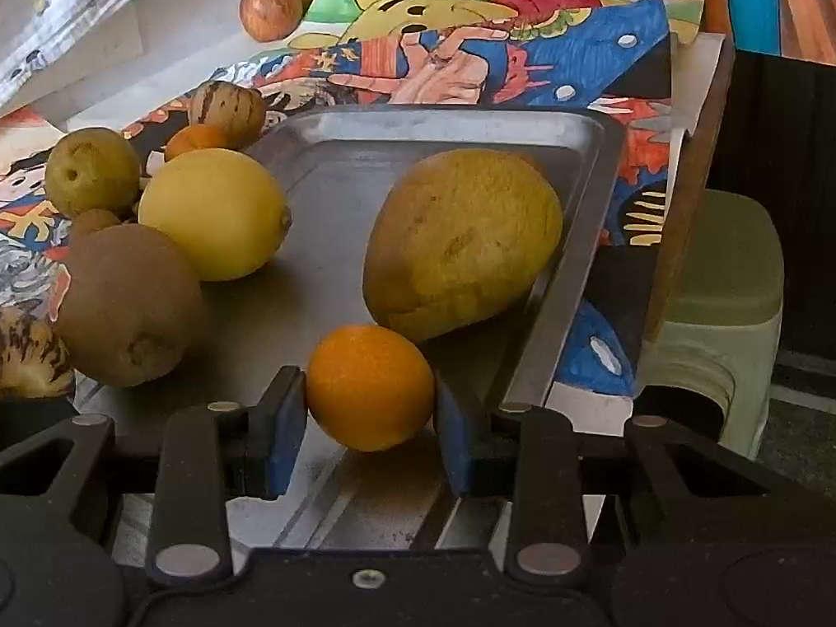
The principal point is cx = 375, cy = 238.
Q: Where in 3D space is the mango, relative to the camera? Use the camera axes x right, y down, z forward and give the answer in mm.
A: (26, 1, 172)
